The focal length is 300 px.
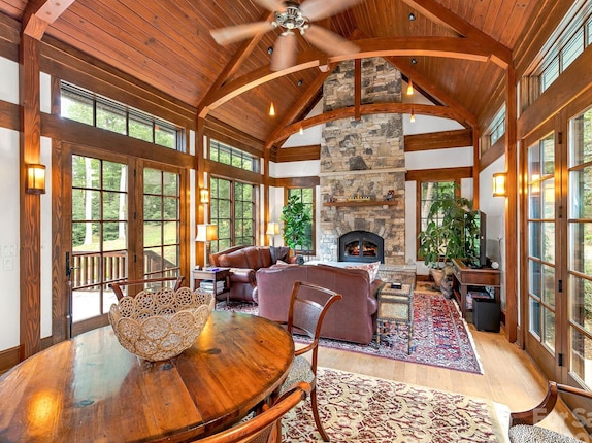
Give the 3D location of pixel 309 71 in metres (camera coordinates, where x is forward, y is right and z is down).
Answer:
(6.84, 0.33, -3.43)

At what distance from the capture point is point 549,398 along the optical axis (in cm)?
130

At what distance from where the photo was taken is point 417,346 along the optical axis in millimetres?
3339

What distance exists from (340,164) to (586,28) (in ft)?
18.3

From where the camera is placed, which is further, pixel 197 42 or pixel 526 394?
pixel 197 42

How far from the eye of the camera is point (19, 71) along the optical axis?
318 cm

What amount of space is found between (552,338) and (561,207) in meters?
1.18

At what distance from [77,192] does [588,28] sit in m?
5.20

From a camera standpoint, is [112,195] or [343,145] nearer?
[112,195]

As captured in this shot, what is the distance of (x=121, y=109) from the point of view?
441 cm

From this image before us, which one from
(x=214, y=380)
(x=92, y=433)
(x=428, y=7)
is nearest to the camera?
(x=92, y=433)

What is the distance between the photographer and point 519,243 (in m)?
3.28

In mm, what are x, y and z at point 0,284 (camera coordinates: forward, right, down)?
(3056, -2873, 619)

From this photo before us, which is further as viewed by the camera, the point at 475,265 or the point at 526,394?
the point at 475,265

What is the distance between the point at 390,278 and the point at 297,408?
472cm

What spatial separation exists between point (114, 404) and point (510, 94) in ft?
14.7

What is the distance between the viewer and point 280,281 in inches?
139

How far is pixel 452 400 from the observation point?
2313mm

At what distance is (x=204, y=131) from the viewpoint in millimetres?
5961

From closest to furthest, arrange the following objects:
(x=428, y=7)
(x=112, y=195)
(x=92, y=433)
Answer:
(x=92, y=433), (x=428, y=7), (x=112, y=195)

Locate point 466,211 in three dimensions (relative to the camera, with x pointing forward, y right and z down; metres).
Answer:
(5.71, 3.36, -0.19)

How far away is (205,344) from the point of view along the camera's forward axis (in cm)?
157

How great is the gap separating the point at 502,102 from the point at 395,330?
356cm
